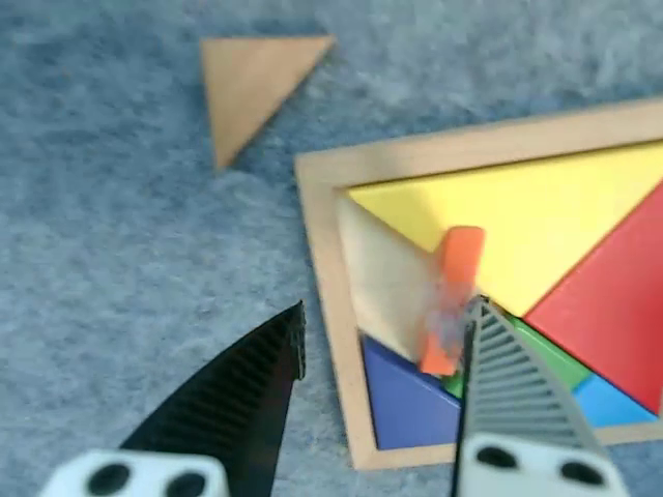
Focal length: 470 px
Input: Please determine whether the point at (604, 441) is closer to the camera than the point at (610, 291). Yes or no?
Output: No.
Input: From where this photo was taken, how far away is the tray at (323, 249)?
Output: 14.2 cm.
Input: Find the real distance, not the image one, between the point at (610, 291) and the point at (134, 101).
Output: 15.0 cm.
Input: What distance separates the point at (134, 101) from the camera?
Output: 13.1 cm.
Input: Which is the more distant of the point at (465, 148) and the point at (196, 392)?
Output: The point at (465, 148).
Input: Between the point at (604, 441) and the tray at (323, 249), what's the distance?
Output: 12.3 cm.
Input: Find the real distance, not the image one, between the point at (359, 343) and the point at (416, 429).
Output: 4.0 cm.
Input: What distance is the point at (416, 429) from the camera at?
Output: 16.9 cm.
